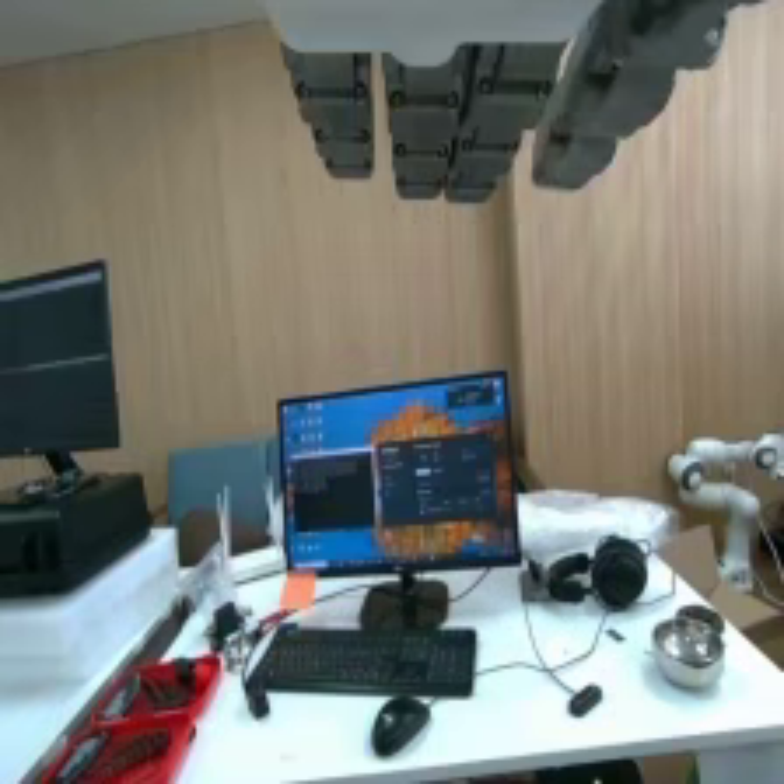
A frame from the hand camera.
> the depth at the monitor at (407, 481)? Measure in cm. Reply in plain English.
Close to 109.2 centimeters.
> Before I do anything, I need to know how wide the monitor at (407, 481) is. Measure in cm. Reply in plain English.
The monitor at (407, 481): about 52.7 centimeters.
